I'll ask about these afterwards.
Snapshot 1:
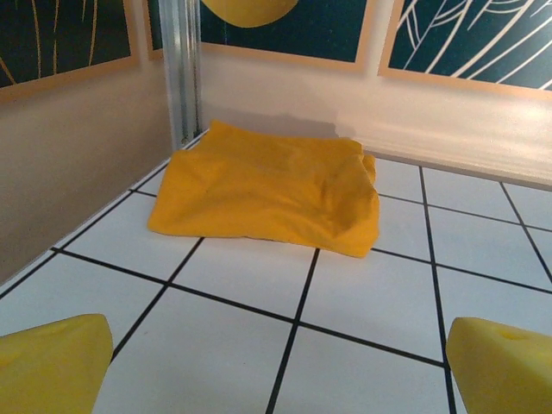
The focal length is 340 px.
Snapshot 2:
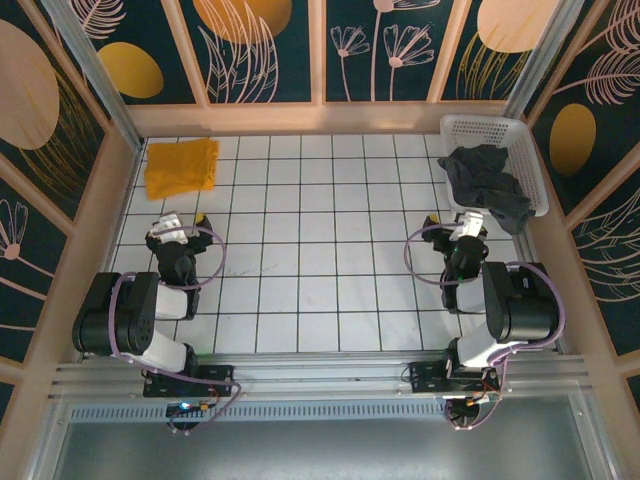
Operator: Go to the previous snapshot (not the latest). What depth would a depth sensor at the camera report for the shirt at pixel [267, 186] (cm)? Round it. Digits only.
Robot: 30
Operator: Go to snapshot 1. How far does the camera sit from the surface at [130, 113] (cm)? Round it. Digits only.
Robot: 41
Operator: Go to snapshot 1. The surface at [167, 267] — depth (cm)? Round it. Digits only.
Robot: 27
